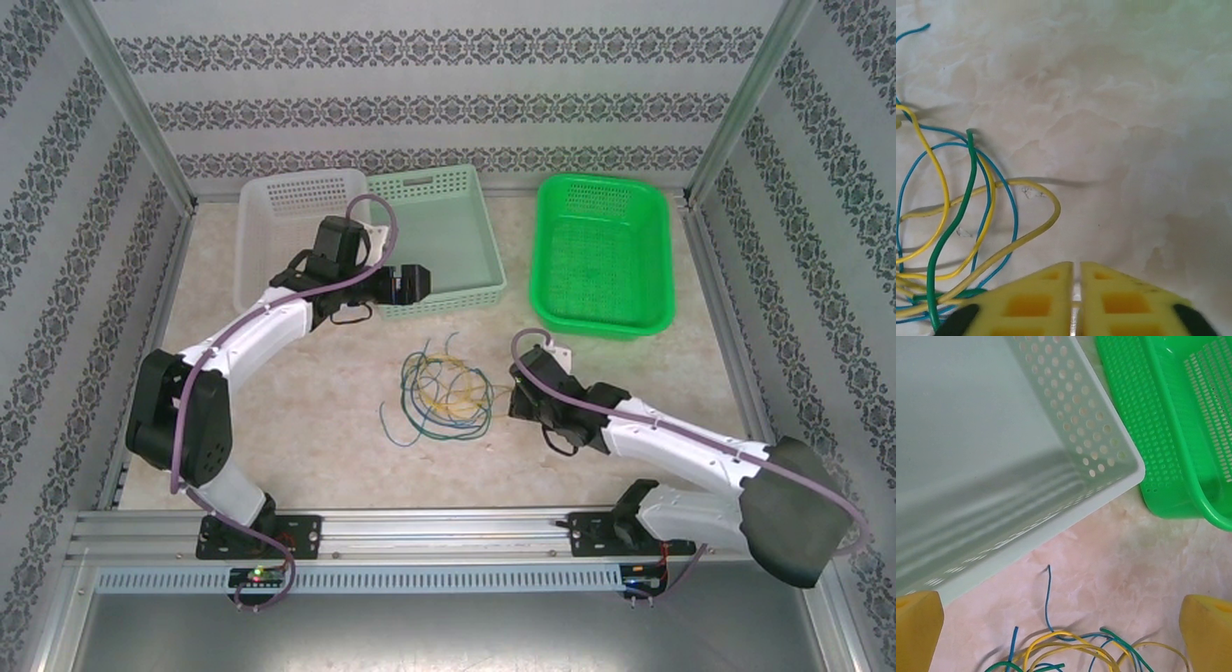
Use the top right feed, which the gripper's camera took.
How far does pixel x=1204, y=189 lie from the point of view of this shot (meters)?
The depth is 0.131 m.
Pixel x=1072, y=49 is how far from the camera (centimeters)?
The camera is 16.2 cm from pixel x=1072, y=49.
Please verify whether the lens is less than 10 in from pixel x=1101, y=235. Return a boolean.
True
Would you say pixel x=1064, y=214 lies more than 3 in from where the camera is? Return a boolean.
True
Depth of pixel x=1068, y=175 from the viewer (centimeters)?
Maybe 15.4 cm.
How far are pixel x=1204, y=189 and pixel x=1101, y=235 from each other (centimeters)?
Approximately 5.7 cm.
